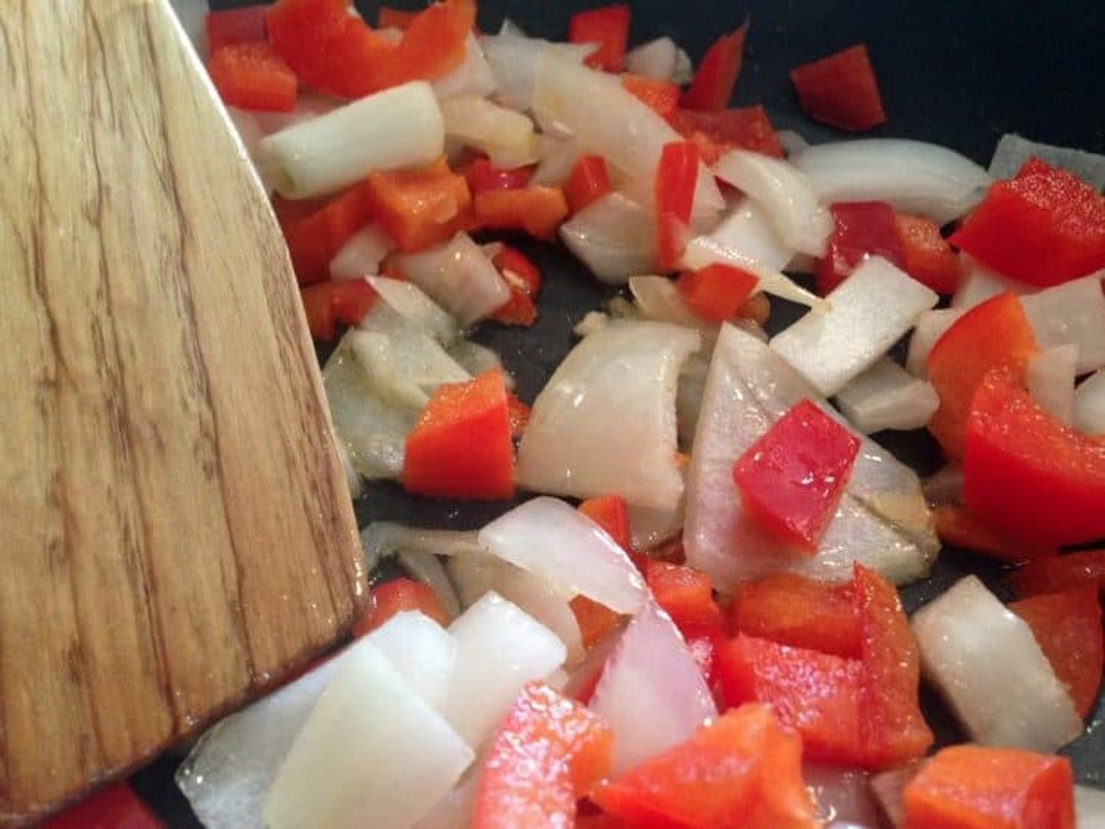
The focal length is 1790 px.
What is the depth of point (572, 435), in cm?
23.0
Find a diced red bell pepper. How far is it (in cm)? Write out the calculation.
Location: (974, 361)
Edges: (936, 438), (1009, 293)
Apparent size = √((1009 - 936)² + (438 - 293)²) = 162 px
True size ≈ 2.1 cm
Depth = focal length · true size / apparent size = 1790 · 2.1 / 162 = 23.2 cm
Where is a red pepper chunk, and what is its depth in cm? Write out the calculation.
Location: (796, 474)
Edges: (775, 535), (819, 410)
Apparent size = √((819 - 775)² + (535 - 410)²) = 133 px
True size ≈ 1.6 cm
Depth = focal length · true size / apparent size = 1790 · 1.6 / 133 = 21.5 cm
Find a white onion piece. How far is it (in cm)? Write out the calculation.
Location: (858, 517)
Edges: (702, 411), (911, 579)
Apparent size = √((911 - 702)² + (579 - 411)²) = 268 px
True size ≈ 3.4 cm
Depth = focal length · true size / apparent size = 1790 · 3.4 / 268 = 22.7 cm
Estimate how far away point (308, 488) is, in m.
0.201
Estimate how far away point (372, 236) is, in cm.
25.4
